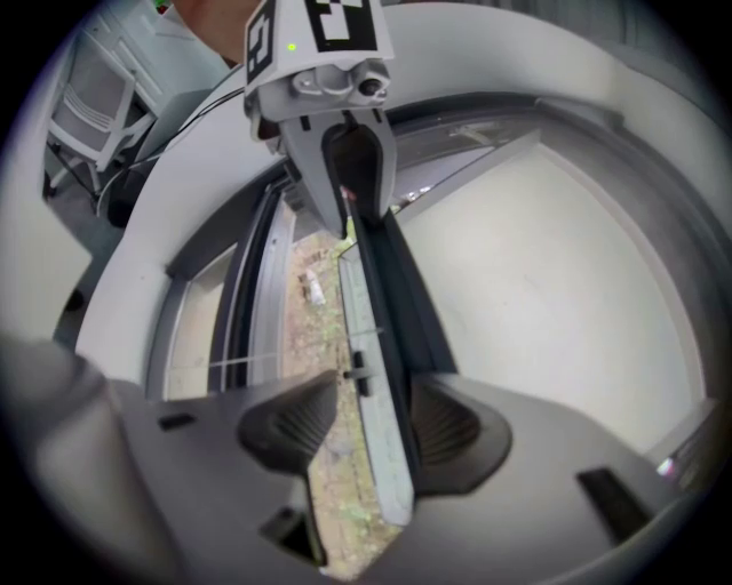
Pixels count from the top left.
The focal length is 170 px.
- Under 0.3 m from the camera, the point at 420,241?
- no
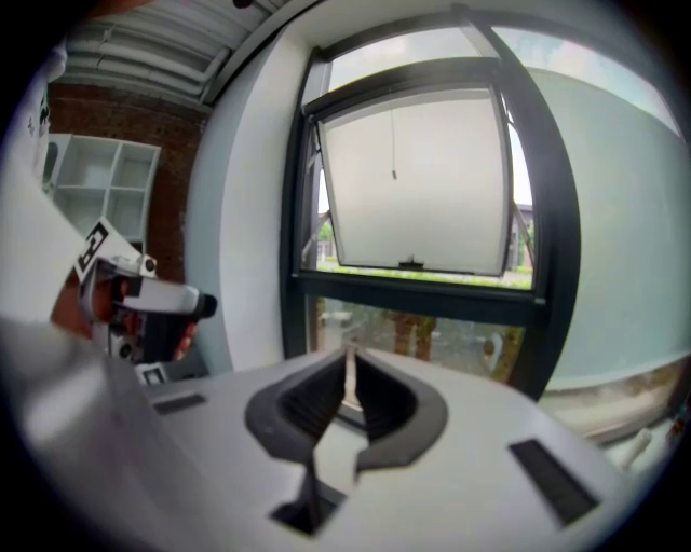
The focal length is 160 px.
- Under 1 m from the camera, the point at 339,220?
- yes
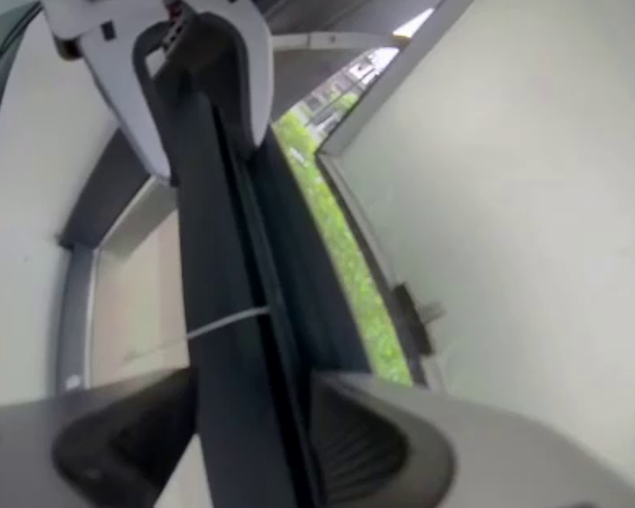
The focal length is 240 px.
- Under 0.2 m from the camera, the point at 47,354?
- no
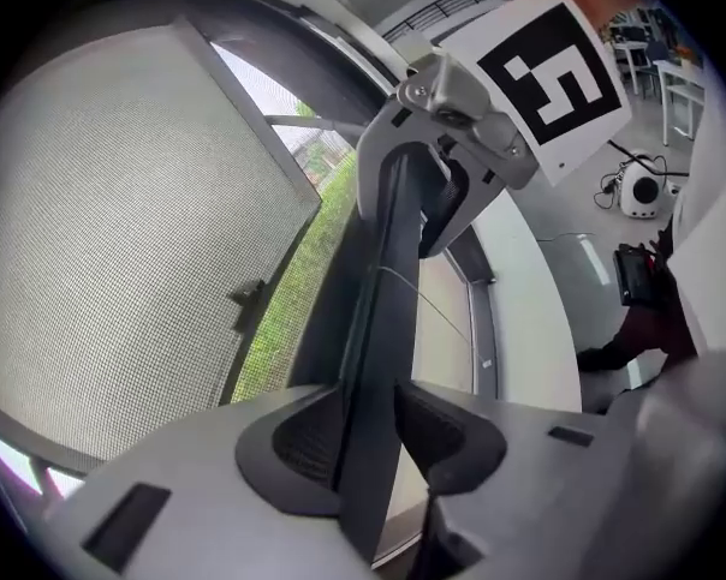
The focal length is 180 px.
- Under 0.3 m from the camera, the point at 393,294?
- yes
